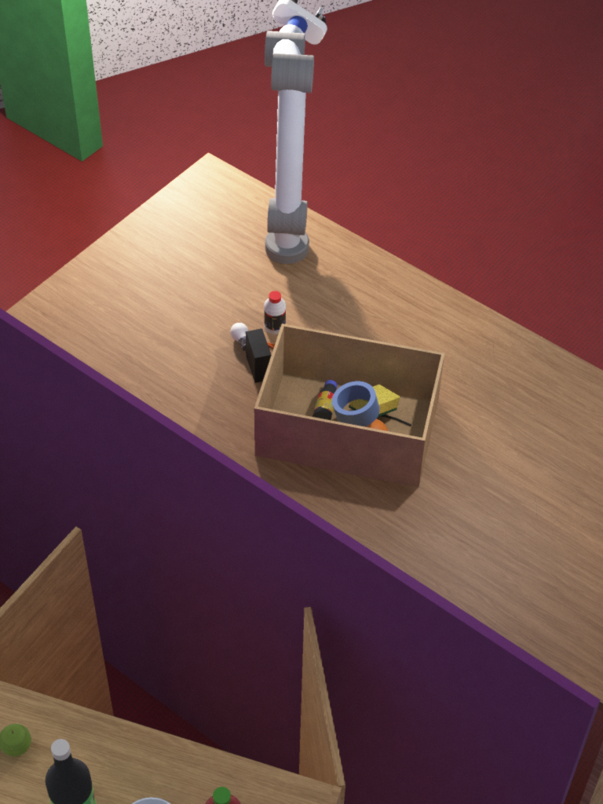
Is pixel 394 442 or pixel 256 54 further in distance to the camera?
pixel 256 54

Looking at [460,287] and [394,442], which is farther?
[460,287]

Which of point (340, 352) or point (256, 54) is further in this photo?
point (256, 54)

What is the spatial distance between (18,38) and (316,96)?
1.140 m

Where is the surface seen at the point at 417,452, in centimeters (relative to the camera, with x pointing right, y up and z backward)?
(25.3, -11.1, -321.7)

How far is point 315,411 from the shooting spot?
3369mm

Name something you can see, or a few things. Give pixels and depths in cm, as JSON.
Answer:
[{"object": "bottle", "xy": [274, 312], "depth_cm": 354.1}]

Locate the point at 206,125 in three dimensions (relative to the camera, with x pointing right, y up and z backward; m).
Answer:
(-0.348, 1.018, -5.421)

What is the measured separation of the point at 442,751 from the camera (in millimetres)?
3010

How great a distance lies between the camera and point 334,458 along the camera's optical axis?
10.834ft

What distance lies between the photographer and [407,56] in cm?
569.8

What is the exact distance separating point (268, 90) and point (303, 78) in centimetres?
216.4

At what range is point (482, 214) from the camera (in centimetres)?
513.7

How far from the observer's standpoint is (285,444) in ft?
10.839

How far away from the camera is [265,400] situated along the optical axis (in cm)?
332.7

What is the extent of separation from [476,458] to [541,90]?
8.603 feet

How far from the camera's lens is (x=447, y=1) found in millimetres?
5934

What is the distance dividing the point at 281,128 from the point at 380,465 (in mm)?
866
